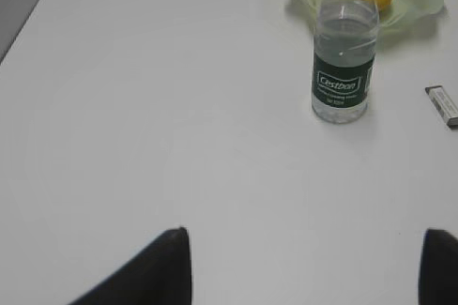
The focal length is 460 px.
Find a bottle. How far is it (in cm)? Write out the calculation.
Pixel: (346, 28)
Edge pixels: (315, 28), (376, 37)
Span in the image = √((376 − 315)² + (37 − 28)²) = 62 px
True span ≈ 5.5 cm
Distance = focal length × true span ÷ span in the image = 460 × 5.5 ÷ 62 = 40.8 cm
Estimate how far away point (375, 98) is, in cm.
50.4
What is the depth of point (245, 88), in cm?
51.0
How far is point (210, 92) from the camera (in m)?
0.506
